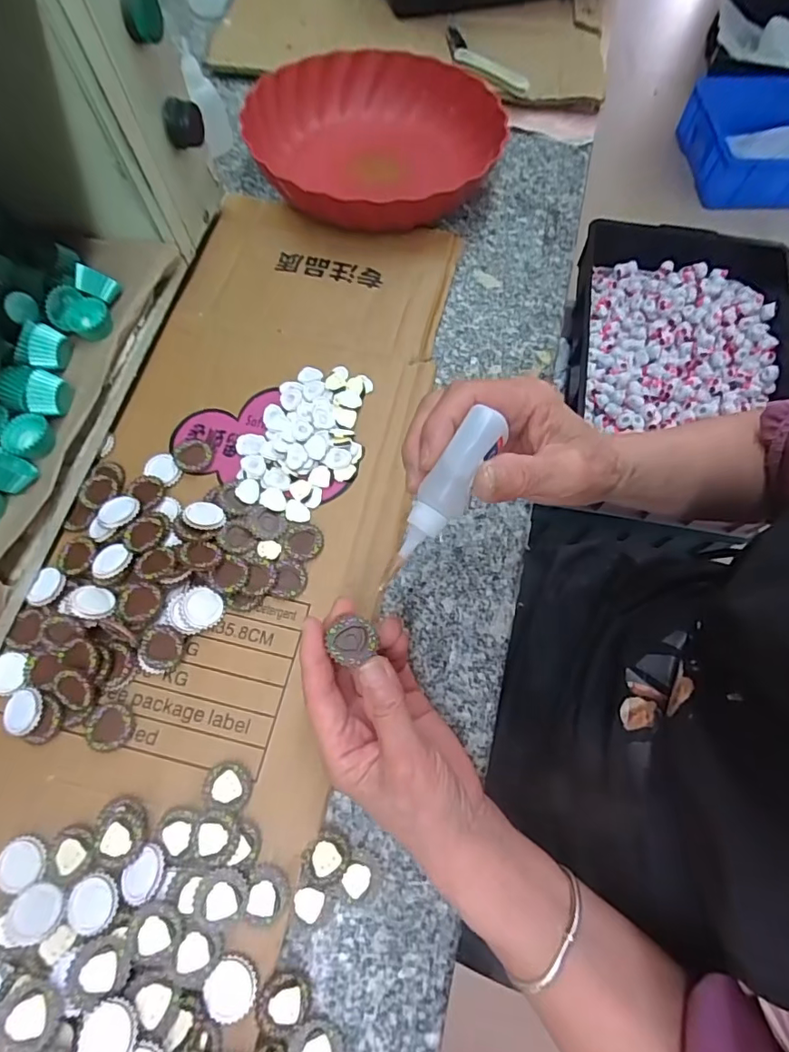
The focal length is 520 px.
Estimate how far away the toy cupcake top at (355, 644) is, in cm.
28.1
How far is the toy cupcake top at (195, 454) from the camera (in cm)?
39.2
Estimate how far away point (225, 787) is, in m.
0.30
